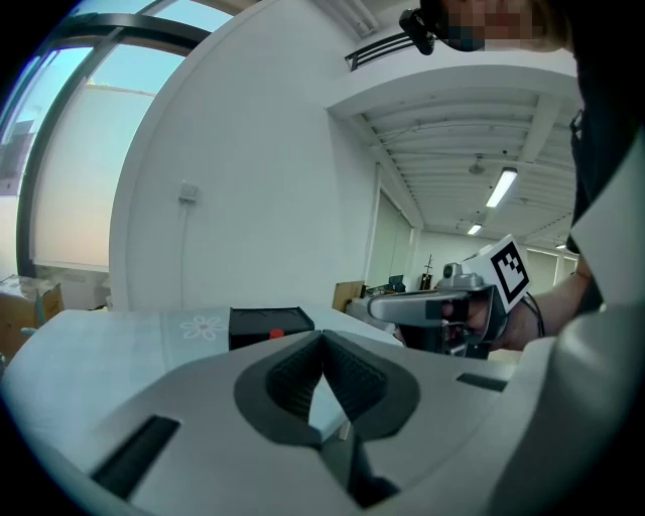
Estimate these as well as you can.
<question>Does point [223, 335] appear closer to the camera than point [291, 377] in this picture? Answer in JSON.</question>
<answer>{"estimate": false}</answer>
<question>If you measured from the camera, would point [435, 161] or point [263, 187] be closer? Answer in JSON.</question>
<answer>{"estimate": "point [263, 187]"}</answer>
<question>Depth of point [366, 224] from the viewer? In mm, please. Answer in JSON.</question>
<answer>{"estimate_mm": 1757}</answer>
